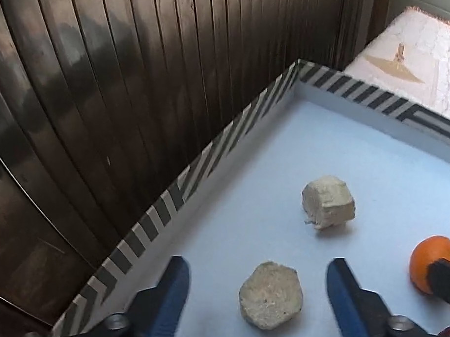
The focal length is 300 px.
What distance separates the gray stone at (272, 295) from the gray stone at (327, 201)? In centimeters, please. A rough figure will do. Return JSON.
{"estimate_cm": 6}
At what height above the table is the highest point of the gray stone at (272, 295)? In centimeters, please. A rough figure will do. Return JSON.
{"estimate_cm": 2}
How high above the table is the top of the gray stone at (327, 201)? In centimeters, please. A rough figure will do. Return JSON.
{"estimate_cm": 3}
